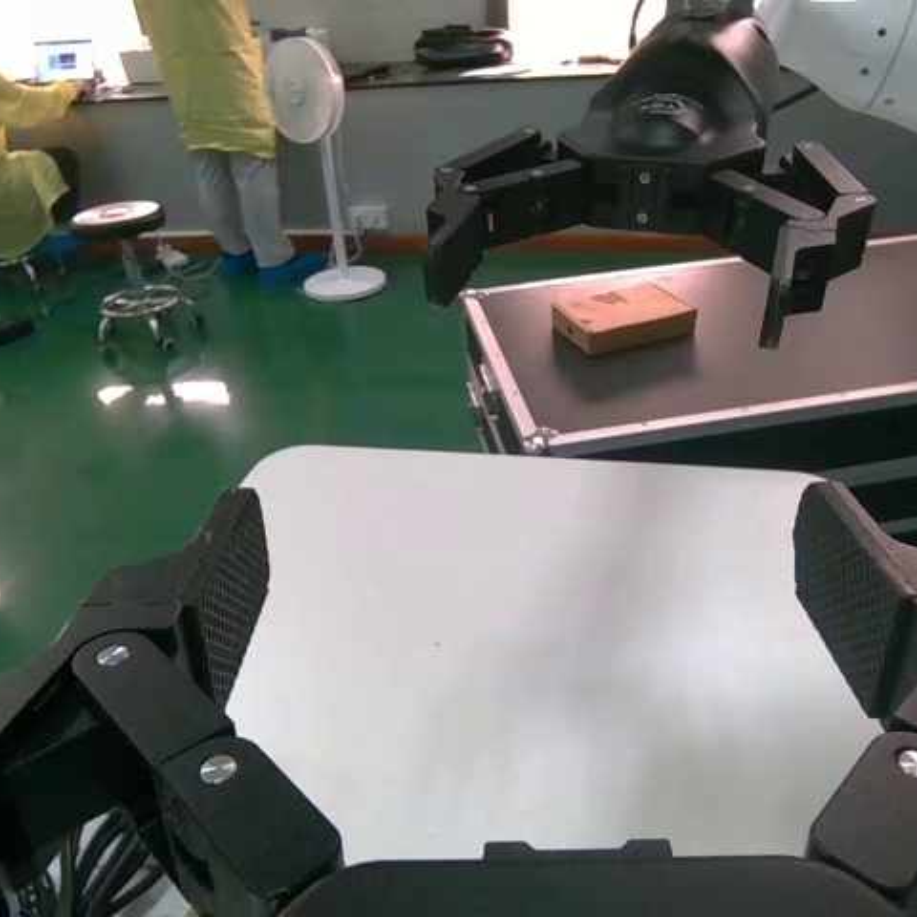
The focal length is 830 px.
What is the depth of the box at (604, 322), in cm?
167.3
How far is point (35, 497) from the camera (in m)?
2.227
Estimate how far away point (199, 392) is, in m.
2.717
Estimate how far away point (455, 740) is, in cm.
54.6
